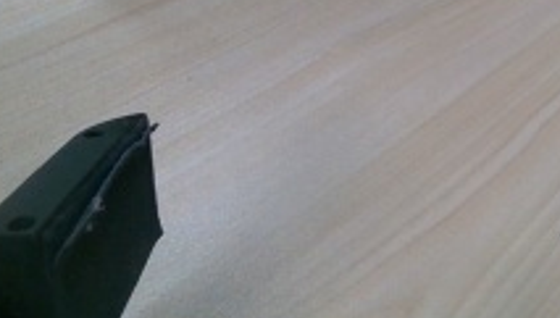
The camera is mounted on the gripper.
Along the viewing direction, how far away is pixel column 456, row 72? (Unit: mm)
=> 199 mm
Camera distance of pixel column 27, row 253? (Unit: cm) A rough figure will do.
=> 7 cm
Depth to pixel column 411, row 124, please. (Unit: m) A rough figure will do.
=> 0.18 m
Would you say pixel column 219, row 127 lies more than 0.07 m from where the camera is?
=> Yes
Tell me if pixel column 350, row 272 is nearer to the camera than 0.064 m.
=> No
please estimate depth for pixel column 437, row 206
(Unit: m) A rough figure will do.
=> 0.17 m
